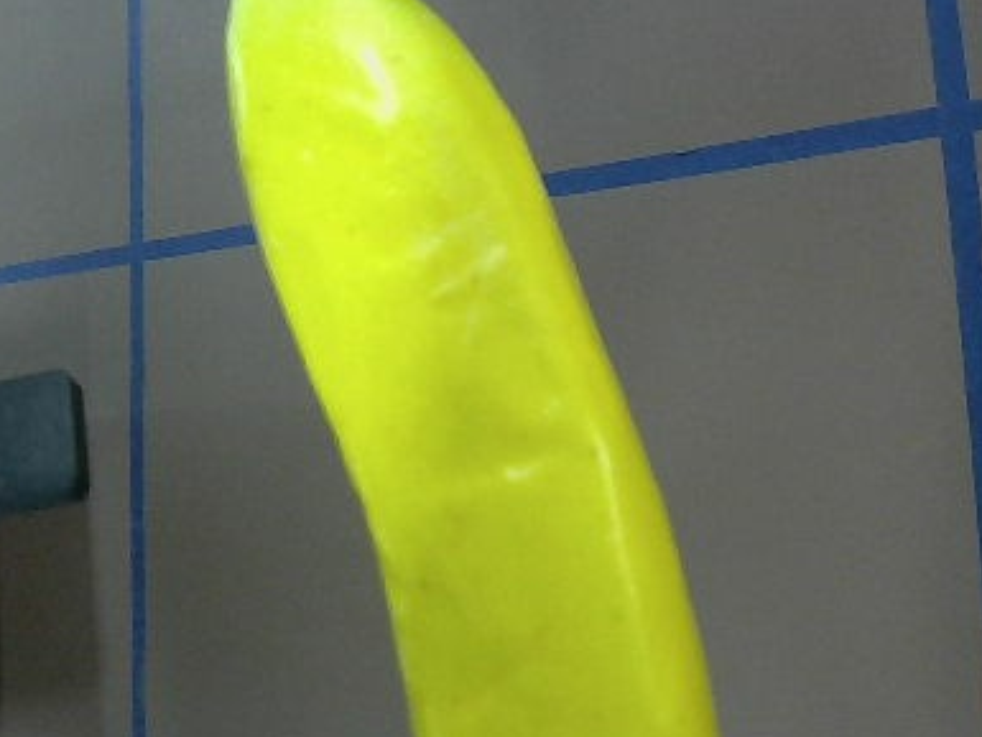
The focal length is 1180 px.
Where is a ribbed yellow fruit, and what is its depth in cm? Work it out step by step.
Location: (406, 225)
Endpoints: (340, 448), (613, 373)
Size in the image = √((613 − 340)² + (448 − 373)²) = 283 px
Actual size ≈ 3.7 cm
Depth = focal length × actual size ÷ size in the image = 1180 × 3.7 ÷ 283 = 15.4 cm
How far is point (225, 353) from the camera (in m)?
0.564
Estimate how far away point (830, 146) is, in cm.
40.7
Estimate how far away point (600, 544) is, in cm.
13.1
